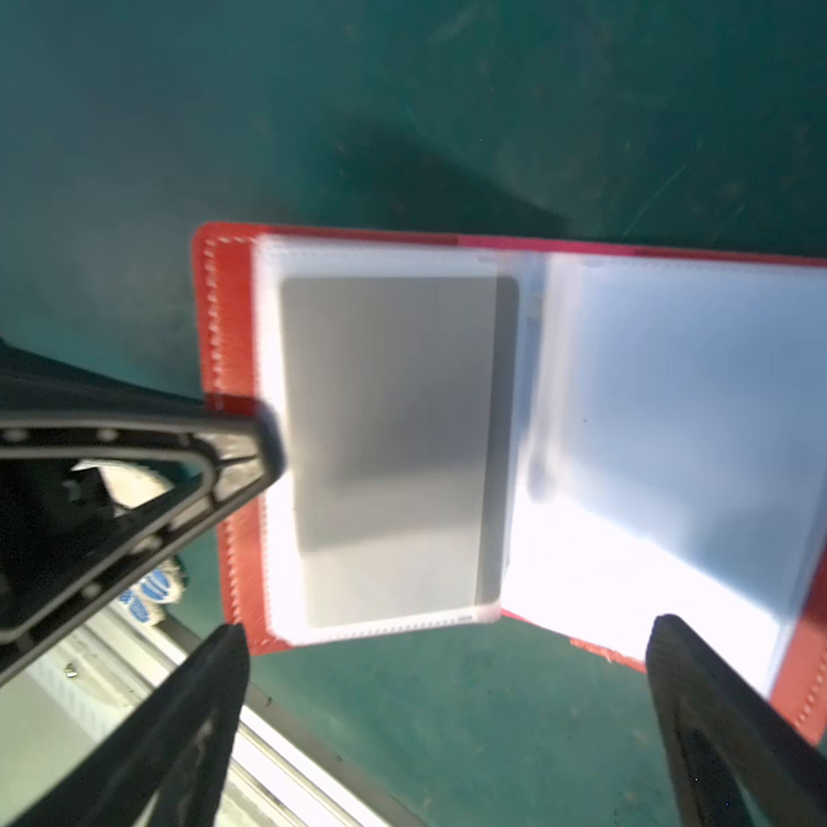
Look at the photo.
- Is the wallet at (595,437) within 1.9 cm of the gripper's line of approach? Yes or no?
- No
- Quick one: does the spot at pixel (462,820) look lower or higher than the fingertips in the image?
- Lower
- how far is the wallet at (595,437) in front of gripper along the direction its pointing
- Around 3.7 cm
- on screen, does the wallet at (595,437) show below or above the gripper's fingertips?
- Above
